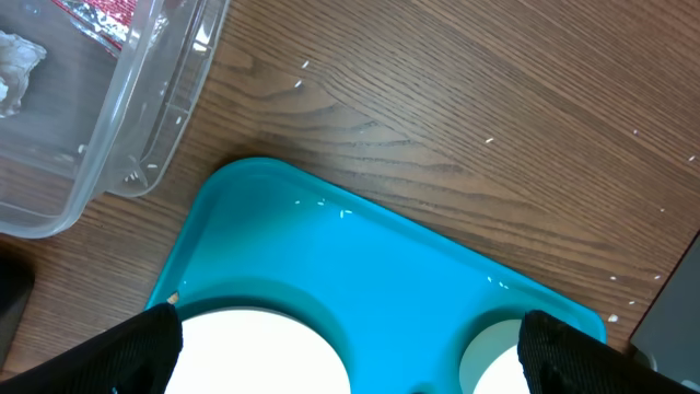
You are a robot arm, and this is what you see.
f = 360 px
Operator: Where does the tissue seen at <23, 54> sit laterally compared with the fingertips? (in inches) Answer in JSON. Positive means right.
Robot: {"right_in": -8.0}
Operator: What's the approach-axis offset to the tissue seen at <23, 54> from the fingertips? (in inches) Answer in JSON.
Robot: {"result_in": 6.5}
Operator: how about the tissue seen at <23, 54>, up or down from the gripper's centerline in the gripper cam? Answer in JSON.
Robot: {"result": "up"}
